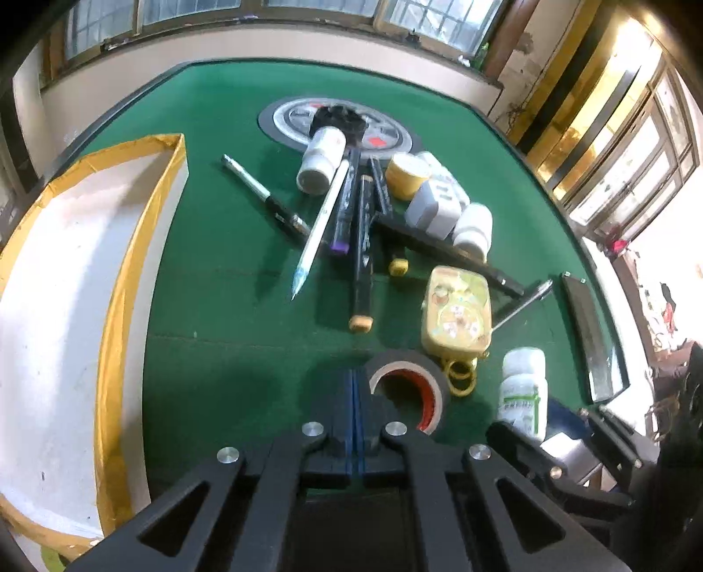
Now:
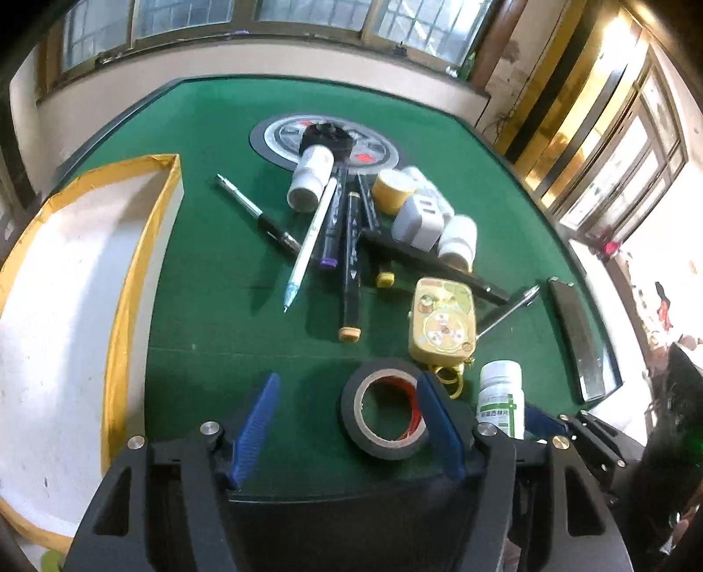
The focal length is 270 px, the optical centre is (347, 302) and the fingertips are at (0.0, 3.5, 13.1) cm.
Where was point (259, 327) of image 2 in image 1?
[265, 314]
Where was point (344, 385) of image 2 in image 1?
[354, 378]
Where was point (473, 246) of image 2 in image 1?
[489, 236]
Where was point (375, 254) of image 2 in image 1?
[387, 241]
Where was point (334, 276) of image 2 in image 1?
[345, 263]
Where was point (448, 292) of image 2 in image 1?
[464, 283]
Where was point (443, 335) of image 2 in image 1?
[458, 328]
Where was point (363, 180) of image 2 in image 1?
[376, 164]
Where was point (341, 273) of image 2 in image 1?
[352, 259]
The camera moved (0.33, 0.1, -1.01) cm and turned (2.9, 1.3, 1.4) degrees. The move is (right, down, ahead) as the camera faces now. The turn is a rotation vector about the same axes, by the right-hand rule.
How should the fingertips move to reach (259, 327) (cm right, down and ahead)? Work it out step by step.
In image 1: (265, 314)
Lens distortion: small
Corrected for the turn = (265, 314) rotated by (-2.9, -1.3, -1.4) degrees = (258, 330)
Parallax in y = 330 - 327 = 3 px, too small to triangulate
Depth ≈ 16.7 cm
Right of the camera ≈ -5.6 cm
Down from the camera ≈ 1.6 cm
Offset = (right, down, depth) - fingertips = (-5.6, 1.6, 16.7) - (0.0, 3.5, 13.1) = (-5.6, -1.9, 3.6) cm
Would closing now pinch that exact spot? no
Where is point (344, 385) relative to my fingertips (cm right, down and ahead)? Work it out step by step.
In image 1: (354, 378)
Lens distortion: small
Corrected for the turn = (354, 378) rotated by (-2.9, -1.3, -1.4) degrees = (350, 393)
Parallax in y = 393 - 385 = 8 px, too small to triangulate
Depth ≈ 16.0 cm
Right of the camera ≈ -0.2 cm
Down from the camera ≈ 5.1 cm
Offset = (right, down, depth) - fingertips = (-0.2, 5.1, 16.0) - (0.0, 3.5, 13.1) = (-0.2, 1.6, 2.9) cm
Would closing now pinch that exact spot? no
